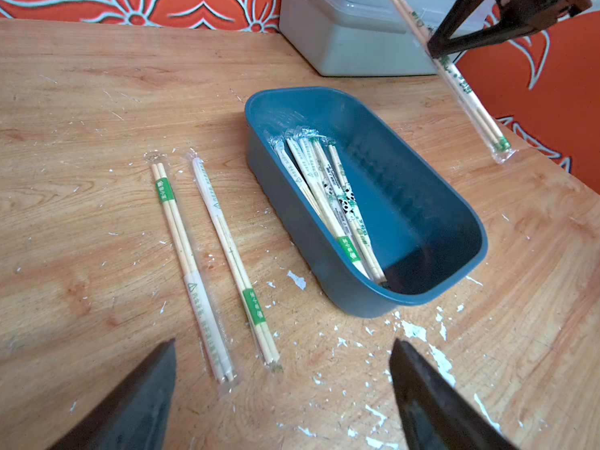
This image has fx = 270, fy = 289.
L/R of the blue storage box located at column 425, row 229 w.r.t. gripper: right
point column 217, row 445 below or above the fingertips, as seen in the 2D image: below
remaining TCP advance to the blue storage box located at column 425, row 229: 0.19 meters
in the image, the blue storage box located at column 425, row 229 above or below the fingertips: above
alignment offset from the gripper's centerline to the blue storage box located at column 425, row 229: right 0.16 meters / down 0.07 meters
